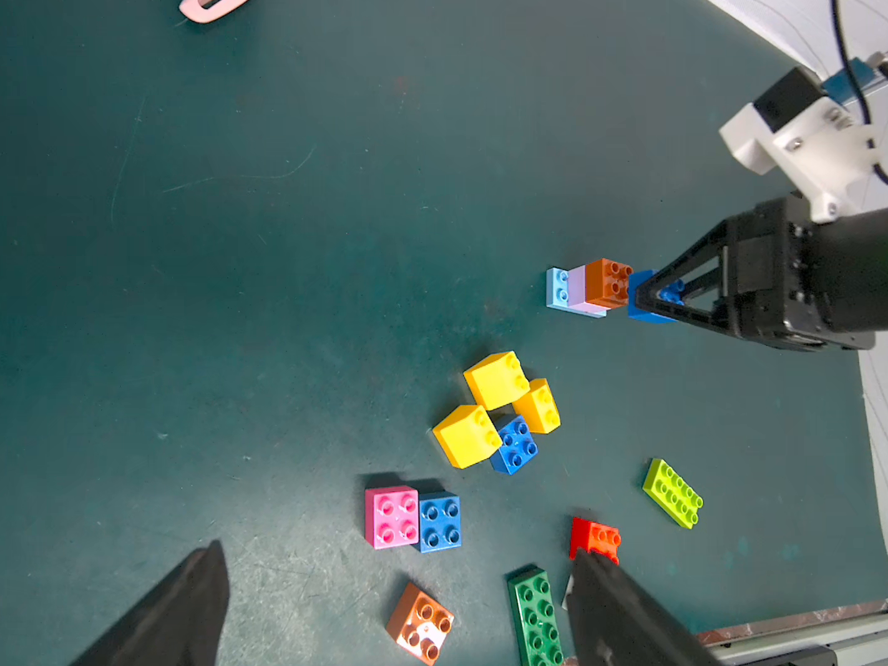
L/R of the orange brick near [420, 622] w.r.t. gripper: right
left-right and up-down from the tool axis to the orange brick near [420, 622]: 13 mm to the right, 185 mm down
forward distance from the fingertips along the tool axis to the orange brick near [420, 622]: 103 mm
